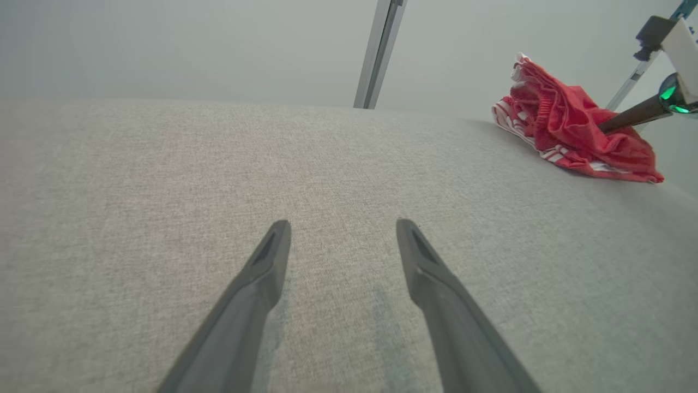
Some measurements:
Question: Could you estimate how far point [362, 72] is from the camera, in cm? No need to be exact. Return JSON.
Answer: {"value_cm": 62}

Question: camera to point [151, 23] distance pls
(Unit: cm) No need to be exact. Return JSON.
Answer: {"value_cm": 44}

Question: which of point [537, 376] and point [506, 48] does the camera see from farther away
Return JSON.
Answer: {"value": "point [506, 48]"}

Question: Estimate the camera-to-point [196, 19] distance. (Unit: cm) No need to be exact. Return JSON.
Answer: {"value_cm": 46}

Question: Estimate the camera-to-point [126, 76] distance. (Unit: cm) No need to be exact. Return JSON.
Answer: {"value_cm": 47}

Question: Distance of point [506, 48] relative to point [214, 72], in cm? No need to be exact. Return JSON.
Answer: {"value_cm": 73}

